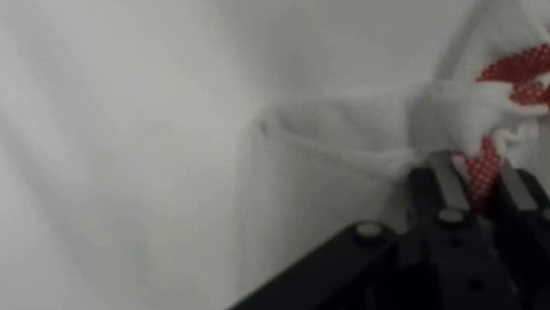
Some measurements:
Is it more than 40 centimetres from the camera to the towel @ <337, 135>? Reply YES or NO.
NO
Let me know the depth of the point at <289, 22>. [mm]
Depth: 174 millimetres.
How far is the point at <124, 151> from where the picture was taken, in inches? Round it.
Roughly 8 inches.
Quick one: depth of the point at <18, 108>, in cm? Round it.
I'd estimate 20 centimetres.
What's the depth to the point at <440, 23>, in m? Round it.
Approximately 0.17 metres.
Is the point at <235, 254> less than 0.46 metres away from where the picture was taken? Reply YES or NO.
YES
